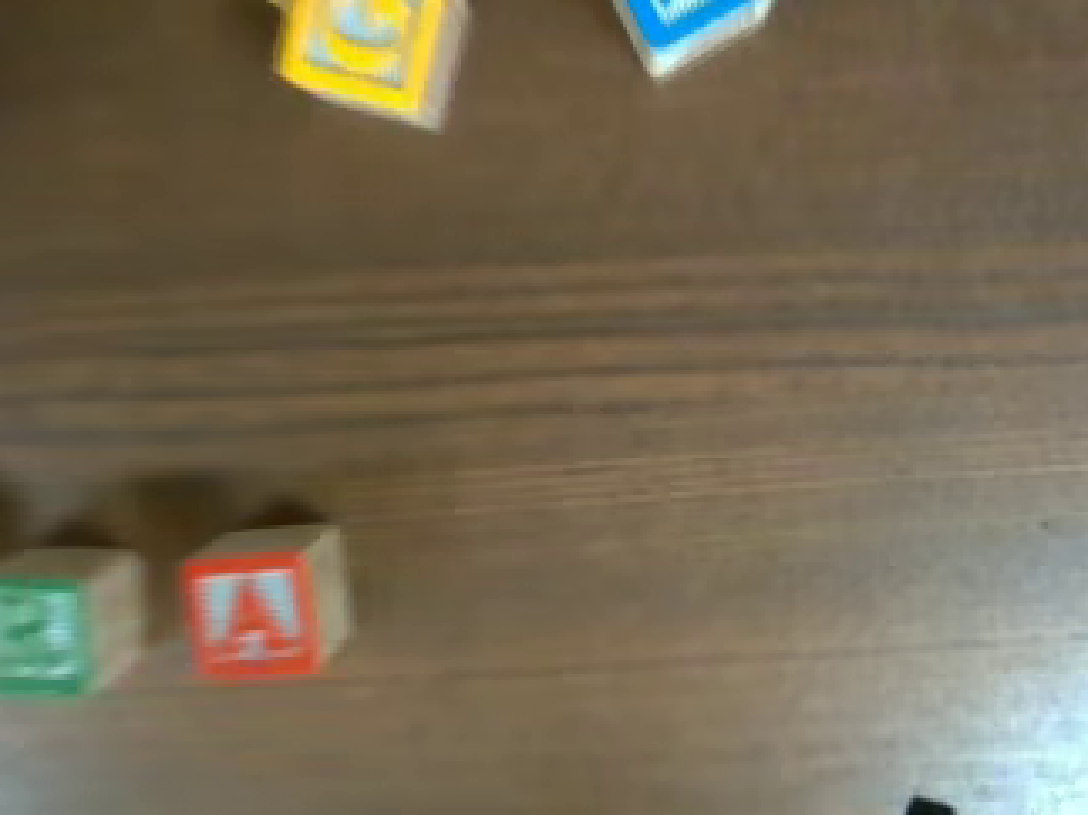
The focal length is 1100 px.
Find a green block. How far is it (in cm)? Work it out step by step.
Location: (28, 614)
Opposite edges: (30, 580), (30, 695)
Apparent size = 695 - 580 = 115 px
Actual size ~ 2.9 cm
Distance = focal length * actual size / apparent size = 1100 * 2.9 / 115 = 27.7 cm
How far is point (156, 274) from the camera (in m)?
0.275
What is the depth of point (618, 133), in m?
0.262
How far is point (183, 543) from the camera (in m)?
0.289
